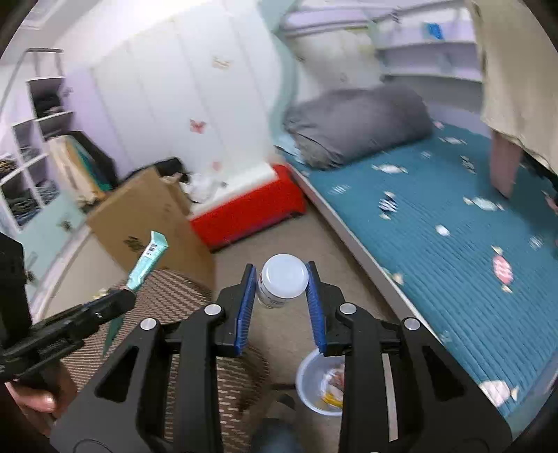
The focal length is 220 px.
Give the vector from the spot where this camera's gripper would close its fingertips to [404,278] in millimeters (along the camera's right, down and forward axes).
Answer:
(331, 136, 364)

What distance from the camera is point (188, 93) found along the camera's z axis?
1276 millimetres

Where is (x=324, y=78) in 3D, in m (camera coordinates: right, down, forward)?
(0.346, -1.080, 1.429)

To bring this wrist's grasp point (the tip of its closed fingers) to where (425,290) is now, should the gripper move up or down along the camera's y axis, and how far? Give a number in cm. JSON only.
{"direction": "down", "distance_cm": 15.7}

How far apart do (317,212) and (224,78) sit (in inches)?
47.78

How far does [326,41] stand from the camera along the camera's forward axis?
1262 mm

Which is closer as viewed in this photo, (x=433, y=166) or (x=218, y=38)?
(x=433, y=166)

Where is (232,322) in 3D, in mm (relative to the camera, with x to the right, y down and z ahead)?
(-18, 41, 72)

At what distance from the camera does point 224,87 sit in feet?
4.347

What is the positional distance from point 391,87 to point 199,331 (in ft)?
4.851

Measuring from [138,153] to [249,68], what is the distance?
3.512ft

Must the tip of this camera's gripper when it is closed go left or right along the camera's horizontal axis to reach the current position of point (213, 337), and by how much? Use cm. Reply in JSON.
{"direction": "left", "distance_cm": 2.5}

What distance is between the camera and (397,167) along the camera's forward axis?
3.041 feet

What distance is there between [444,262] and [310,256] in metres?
0.854

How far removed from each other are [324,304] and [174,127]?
5.481ft

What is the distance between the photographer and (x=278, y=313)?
1.022 meters

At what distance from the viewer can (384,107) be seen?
100.2cm

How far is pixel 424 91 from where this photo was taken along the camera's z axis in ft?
3.821

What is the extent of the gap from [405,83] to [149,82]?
6.529 feet

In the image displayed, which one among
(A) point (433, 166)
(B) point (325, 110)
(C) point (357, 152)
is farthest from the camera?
(B) point (325, 110)

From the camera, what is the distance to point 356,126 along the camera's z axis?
3.339 feet

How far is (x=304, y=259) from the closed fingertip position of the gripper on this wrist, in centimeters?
116.6

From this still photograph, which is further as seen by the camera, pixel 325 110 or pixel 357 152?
pixel 325 110

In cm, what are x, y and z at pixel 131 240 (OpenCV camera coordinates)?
(-81.4, 14.2, 96.4)

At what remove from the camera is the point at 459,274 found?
410 mm

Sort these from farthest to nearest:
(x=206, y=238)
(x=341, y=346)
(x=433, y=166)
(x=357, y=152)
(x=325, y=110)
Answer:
(x=206, y=238) > (x=325, y=110) > (x=357, y=152) > (x=433, y=166) > (x=341, y=346)
